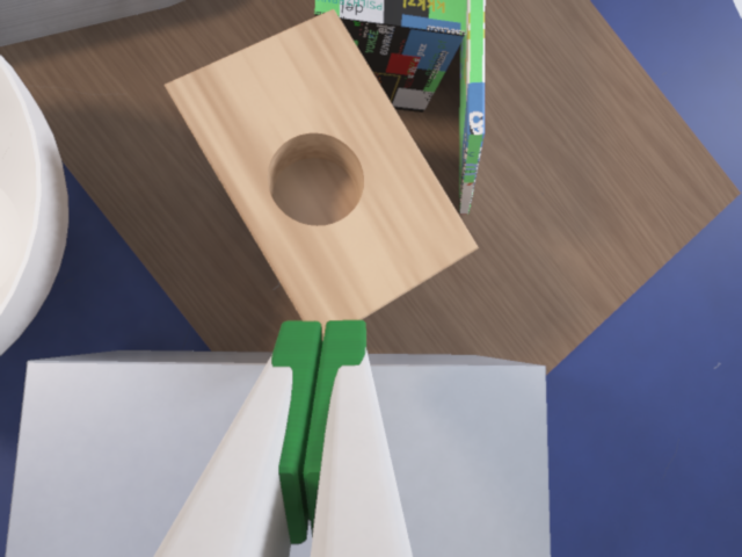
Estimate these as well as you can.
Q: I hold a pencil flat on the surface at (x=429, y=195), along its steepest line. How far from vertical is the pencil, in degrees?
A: about 90°
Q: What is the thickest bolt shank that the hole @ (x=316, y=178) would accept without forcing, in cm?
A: about 2.7 cm
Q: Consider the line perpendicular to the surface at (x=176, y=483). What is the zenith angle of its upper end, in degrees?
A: about 0°
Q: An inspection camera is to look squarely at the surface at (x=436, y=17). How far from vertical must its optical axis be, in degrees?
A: about 0°
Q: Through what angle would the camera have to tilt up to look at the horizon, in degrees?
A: about 79°
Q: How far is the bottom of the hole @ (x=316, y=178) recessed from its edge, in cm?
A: about 1.8 cm
